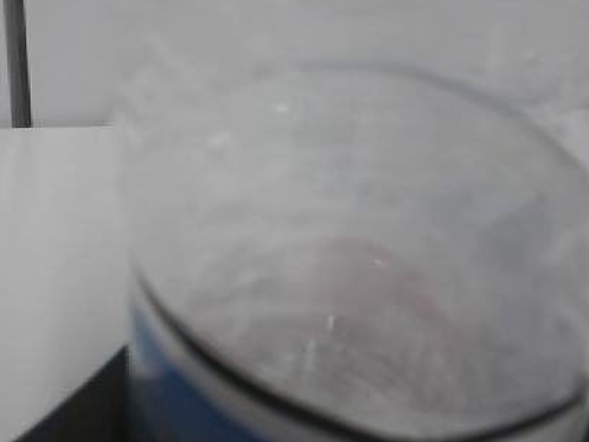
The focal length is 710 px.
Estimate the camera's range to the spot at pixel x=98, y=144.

33.4 centimetres.

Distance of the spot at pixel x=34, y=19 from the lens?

31.0 centimetres.

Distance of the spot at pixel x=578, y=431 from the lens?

8.5 centimetres.

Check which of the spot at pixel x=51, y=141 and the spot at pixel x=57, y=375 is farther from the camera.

The spot at pixel x=51, y=141.

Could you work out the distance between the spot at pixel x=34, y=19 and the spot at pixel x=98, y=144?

6.1 centimetres.

